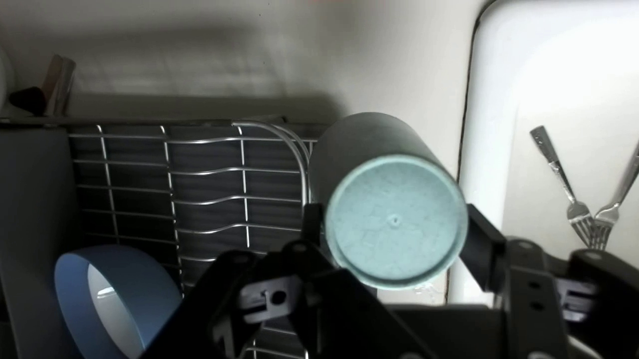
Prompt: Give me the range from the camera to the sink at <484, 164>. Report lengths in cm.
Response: About 35.1 centimeters.

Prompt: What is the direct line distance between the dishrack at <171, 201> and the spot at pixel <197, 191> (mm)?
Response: About 37 millimeters.

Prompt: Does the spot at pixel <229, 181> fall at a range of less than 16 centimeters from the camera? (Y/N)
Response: N.

